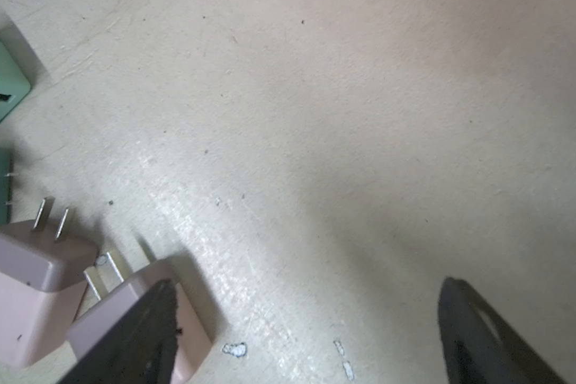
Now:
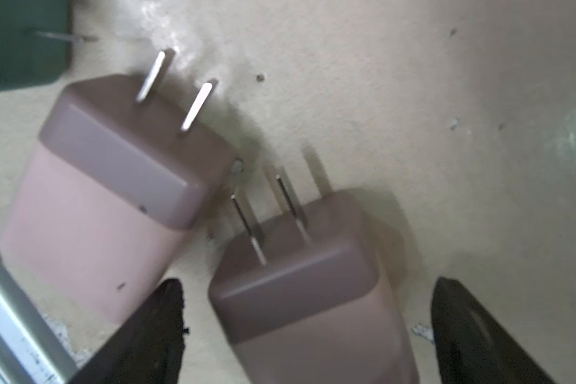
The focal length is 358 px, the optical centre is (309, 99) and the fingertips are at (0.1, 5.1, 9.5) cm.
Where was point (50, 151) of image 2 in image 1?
out of view
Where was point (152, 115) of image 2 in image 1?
[45, 235]
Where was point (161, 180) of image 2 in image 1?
[40, 266]
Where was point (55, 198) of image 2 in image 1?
out of view
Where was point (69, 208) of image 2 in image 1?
out of view
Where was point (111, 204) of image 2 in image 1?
[14, 286]
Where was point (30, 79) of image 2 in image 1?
out of view
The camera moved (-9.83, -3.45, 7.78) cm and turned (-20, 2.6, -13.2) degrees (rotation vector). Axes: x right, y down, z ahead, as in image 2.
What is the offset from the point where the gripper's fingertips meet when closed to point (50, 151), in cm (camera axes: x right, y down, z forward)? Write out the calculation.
Match in image 1: out of view, so can't triangulate
Estimated depth ≈ 8.2 cm
Right of the camera = (x - centre x) * depth / focal length = (50 - 309) * 8.2 / 358 = -5.9 cm
Down from the camera = (y - centre y) * depth / focal length = (151 - 99) * 8.2 / 358 = 1.2 cm
From the fingertips = (right, down, depth) - fingertips = (-5.9, 1.2, 8.2) - (0.1, 5.1, 9.5) = (-6.0, -3.9, -1.3) cm
Between the fingers? no
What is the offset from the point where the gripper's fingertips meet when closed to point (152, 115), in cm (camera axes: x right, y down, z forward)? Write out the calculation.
Match in image 1: (45, 235)
Lens distortion: small
Without the rotation = (45, 235) rotated by (20, -2.6, 13.2) degrees = (20, 43)
Shift in x = 20 - 152 = -132 px
Pixels from centre = 20 - 309 = -289 px
Depth = (focal length * move right - pixels from centre * move ahead) / shift = (358 * (-9.83) - (-289) * 7.78) / (-132) = (-3519.14 - (-2248.42)) / (-132) = -1270.72 / (-132) = 9.6 cm
Right of the camera = (x - centre x) * depth / focal length = (152 - 309) * 9.6 / 358 = -4.2 cm
Down from the camera = (y - centre y) * depth / focal length = (115 - 99) * 9.6 / 358 = 0.4 cm
From the fingertips = (right, down, depth) - fingertips = (-4.2, 0.4, 9.6) - (0.1, 5.1, 9.5) = (-4.3, -4.7, 0.1) cm
Between the fingers? no
